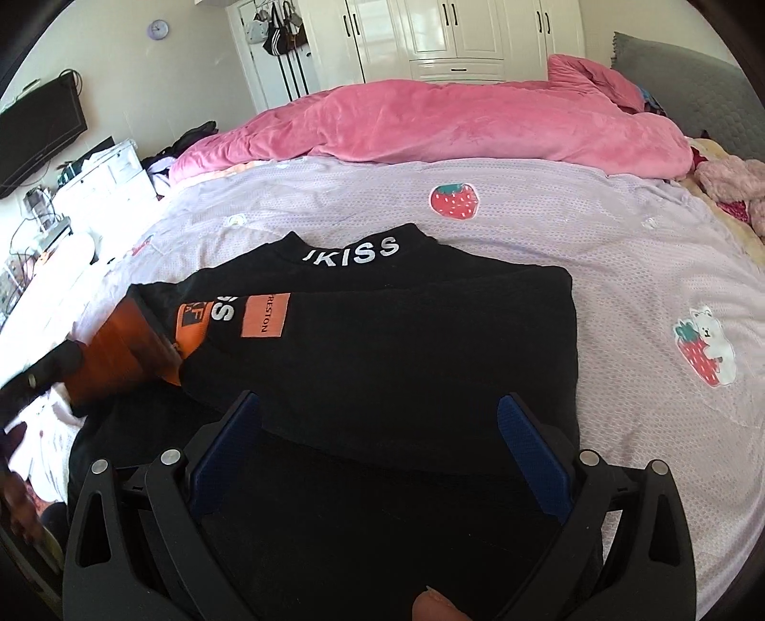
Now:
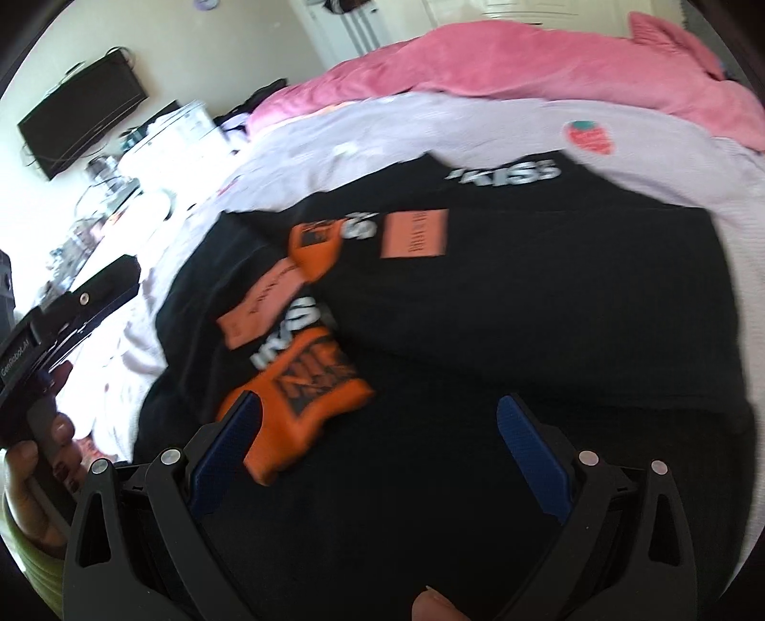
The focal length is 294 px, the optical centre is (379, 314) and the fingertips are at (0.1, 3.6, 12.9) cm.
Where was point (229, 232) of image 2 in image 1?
[132, 307]
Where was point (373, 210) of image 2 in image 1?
[236, 294]
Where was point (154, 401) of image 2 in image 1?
[78, 449]
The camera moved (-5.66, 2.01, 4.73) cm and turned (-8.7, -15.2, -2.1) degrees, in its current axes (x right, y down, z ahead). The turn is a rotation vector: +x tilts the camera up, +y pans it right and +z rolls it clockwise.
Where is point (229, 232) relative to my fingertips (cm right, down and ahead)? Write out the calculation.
In image 1: (132, 307)
Lens distortion: too large to triangulate
Estimated depth ~ 26.2 cm
Right of the camera ~ -15.3 cm
Down from the camera ~ -8.3 cm
Offset = (right, down, depth) - fingertips = (-15.3, -8.3, 26.2) - (0.1, 3.6, 12.9) = (-15.4, -11.9, 13.3) cm
If I closed now, would that point be between the fingertips? no
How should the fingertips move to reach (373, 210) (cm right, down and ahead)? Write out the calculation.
In image 1: (236, 294)
Lens distortion: too large to triangulate
Estimated depth ~ 23.3 cm
Right of the camera ~ -0.5 cm
Down from the camera ~ -8.6 cm
Offset = (right, down, depth) - fingertips = (-0.5, -8.6, 23.3) - (0.1, 3.6, 12.9) = (-0.6, -12.2, 10.4) cm
If I closed now, would that point be between the fingertips? no
